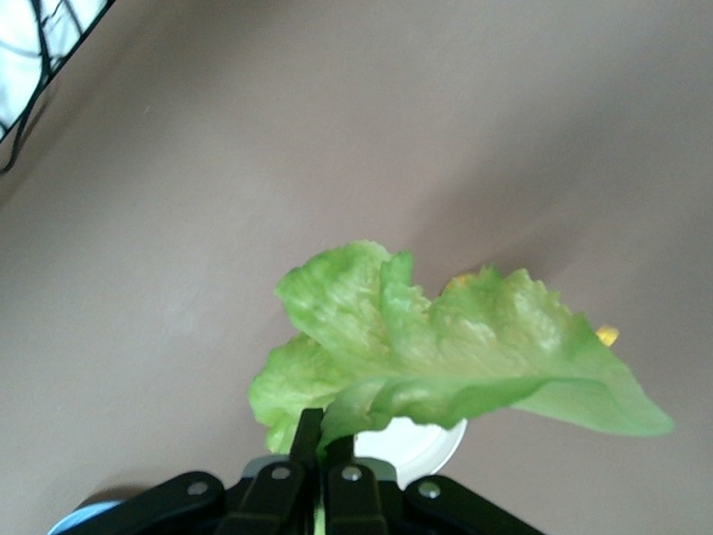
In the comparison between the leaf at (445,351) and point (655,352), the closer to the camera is the leaf at (445,351).
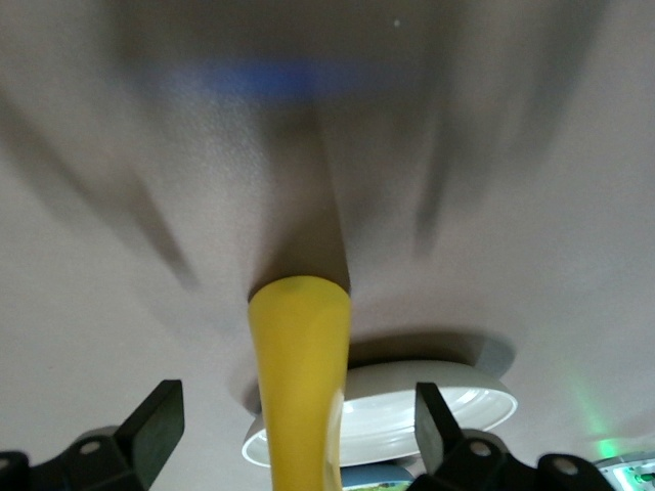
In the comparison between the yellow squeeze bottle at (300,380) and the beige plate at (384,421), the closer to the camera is the yellow squeeze bottle.
